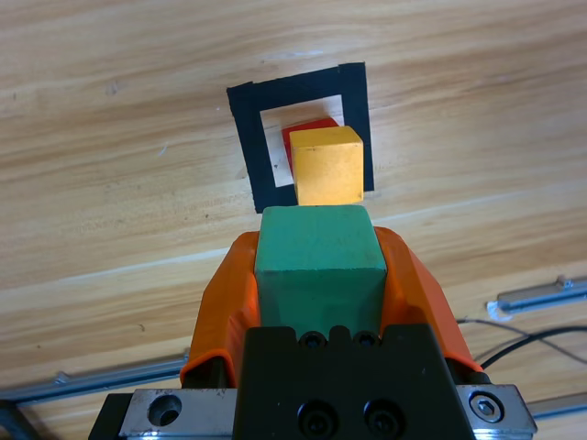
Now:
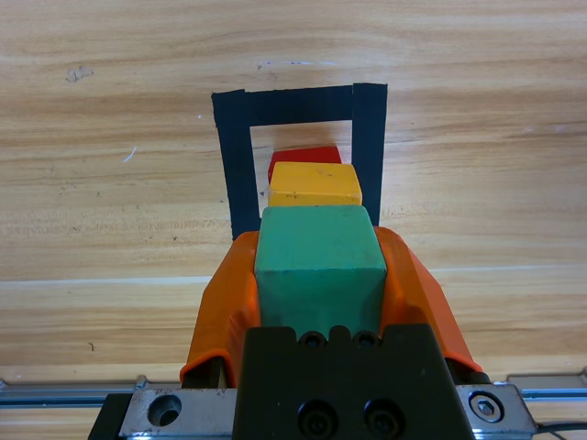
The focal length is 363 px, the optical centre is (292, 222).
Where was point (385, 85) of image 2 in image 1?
[363, 63]
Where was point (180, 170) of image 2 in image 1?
[206, 156]
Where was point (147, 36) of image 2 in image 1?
[169, 48]
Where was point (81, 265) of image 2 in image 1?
[127, 253]
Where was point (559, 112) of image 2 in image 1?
[500, 65]
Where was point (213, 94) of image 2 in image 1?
[227, 89]
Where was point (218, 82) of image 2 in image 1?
[231, 78]
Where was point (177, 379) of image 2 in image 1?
hidden
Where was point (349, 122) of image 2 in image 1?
[339, 96]
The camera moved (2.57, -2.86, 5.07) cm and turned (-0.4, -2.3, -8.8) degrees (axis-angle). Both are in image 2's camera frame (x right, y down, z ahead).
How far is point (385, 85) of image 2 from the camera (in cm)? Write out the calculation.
Same point in image 1: (363, 63)
Lens distortion: small
Without the rotation = (363, 63) rotated by (0.4, 2.3, 8.8) degrees = (403, 72)
Parallax in x = 403 − 385 = 18 px
Pixels from centre = 403 − 292 = 111 px
Depth = (focal length × move right − pixels from centre × move ahead) / parallax = (363 × 2.57 − 111 × 5.07) / 18 = (932.91 − 562.77) / 18 = 370.14 / 18 = 20.6 cm
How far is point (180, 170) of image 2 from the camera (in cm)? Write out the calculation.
Same point in image 1: (206, 156)
Lens distortion: small
Without the rotation = (206, 156) rotated by (0.4, 2.3, 8.8) degrees = (232, 143)
Parallax in x = 232 − 180 = 52 px
Pixels from centre = 232 − 292 = -60 px
Depth = (focal length × move right − pixels from centre × move ahead) / parallax = (363 × 2.57 − (-60) × 5.07) / 52 = (932.91 − (-304.2)) / 52 = 1237.11 / 52 = 23.8 cm
